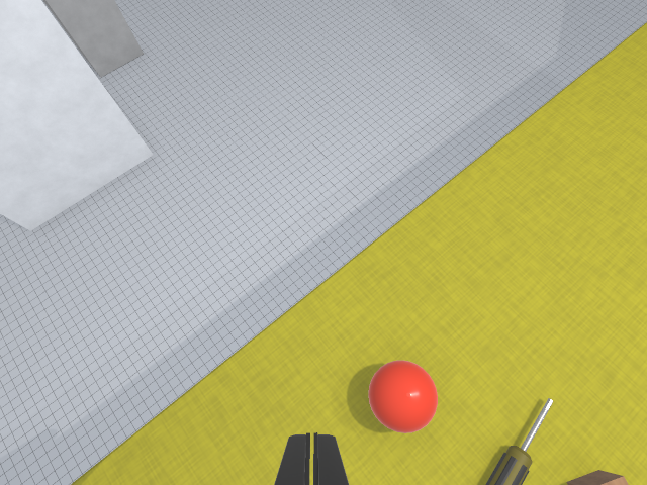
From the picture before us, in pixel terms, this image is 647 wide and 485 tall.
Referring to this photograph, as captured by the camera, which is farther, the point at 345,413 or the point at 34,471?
the point at 34,471

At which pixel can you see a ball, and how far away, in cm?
(402, 396), 29.8 cm

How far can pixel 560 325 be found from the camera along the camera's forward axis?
14.61 inches

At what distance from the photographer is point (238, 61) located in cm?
164.9

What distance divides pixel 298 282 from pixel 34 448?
34.61 inches

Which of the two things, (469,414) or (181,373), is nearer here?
(469,414)

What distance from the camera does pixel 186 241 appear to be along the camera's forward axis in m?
1.330

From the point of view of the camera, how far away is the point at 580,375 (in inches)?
13.92

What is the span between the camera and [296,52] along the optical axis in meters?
1.660

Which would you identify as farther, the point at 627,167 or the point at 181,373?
the point at 181,373

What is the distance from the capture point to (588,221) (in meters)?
0.412

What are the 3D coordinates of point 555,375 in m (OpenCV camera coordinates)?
(0.212, 0.121, 0.354)

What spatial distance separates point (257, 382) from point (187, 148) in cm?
130.9

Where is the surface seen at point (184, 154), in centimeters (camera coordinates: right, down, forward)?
(-52.8, -33.6, 147.1)

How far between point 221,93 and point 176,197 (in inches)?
19.54

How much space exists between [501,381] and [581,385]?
71mm

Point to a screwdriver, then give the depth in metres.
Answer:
(517, 458), 0.313 metres

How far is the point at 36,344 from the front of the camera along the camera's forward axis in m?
1.209

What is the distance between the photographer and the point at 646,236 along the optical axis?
15.89 inches
